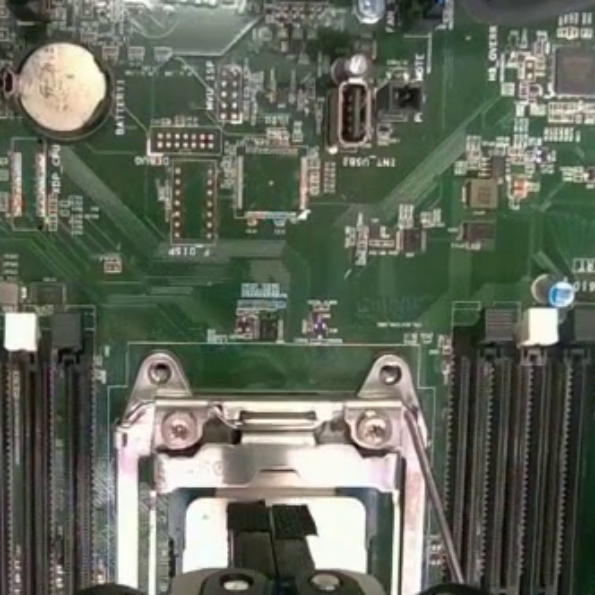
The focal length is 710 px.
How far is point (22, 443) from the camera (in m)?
0.171
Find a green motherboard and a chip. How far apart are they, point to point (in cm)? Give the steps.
Green motherboard: at (267, 180), depth ≈ 17.2 cm
Chip: at (577, 65), depth ≈ 17.3 cm
Offset across the image ≈ 8.2 cm
Depth offset = 17.3 − 17.2 = 0.1 cm
Distance = √(offset across the image² + depth offset²) = √(8.2² + 0.1²) = 8.2 cm
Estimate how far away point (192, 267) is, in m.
0.173
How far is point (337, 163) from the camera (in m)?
0.173
